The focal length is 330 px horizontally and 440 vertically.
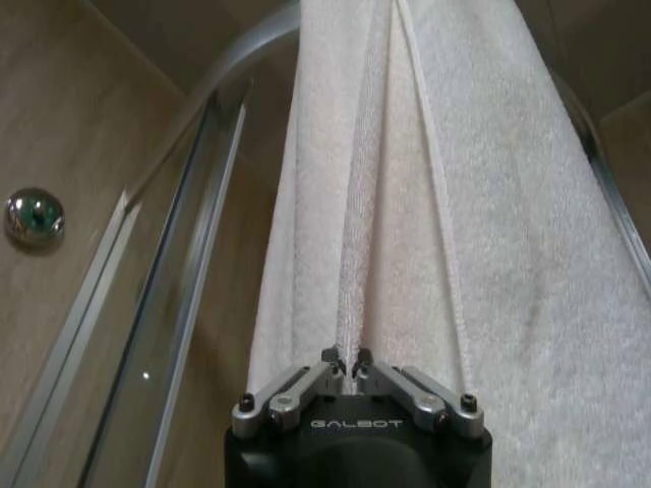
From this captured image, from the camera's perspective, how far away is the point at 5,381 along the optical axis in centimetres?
55.3
